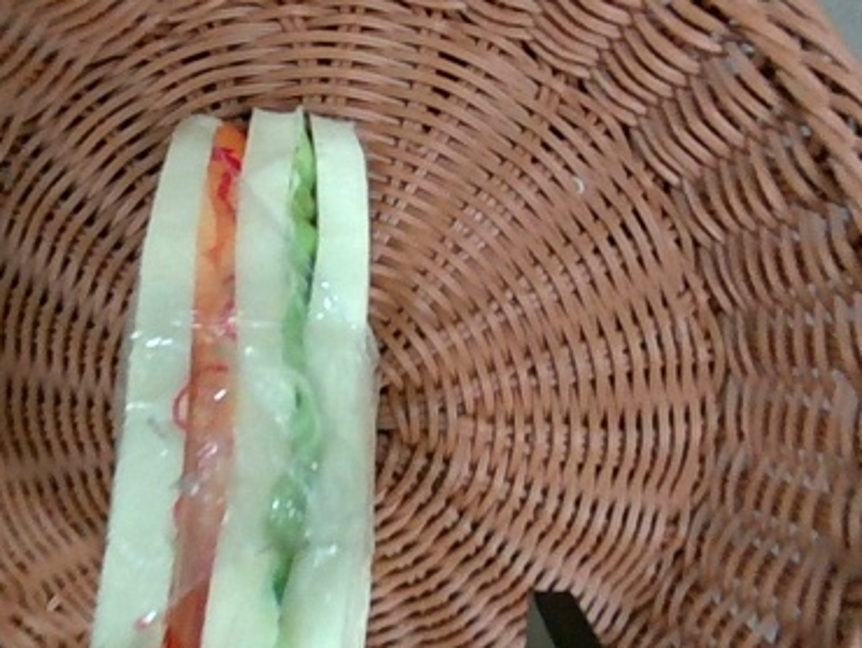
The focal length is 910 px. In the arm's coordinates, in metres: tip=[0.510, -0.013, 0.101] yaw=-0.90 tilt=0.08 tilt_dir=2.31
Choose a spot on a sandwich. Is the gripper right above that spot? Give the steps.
Sandwich: at (250, 490)
Spot straight below the gripper: (267, 604)
Offset right in the image ≈ -0.004 m
Offset up in the image ≈ 0.020 m
Image right, in the arm's axes = (cos(yaw), sin(yaw)) = (cos(-0.90), sin(-0.90)) = (0.622, -0.783)
Image up, in the arm's axes = (-sin(yaw), cos(yaw)) = (0.783, 0.622)
Move = offset right × image right + offset up × image up = -0.004 × (0.622, -0.783) + 0.020 × (0.783, 0.622) = (0.013, 0.016) m
Goal = tip + move = (0.510, -0.013) + (0.013, 0.016) = (0.523, 0.003) m
Distance to move = √(0.013² + 0.016²) = 0.021 m
Lined up (within 0.02 m)? 0.021 ≥ 0.02, so no
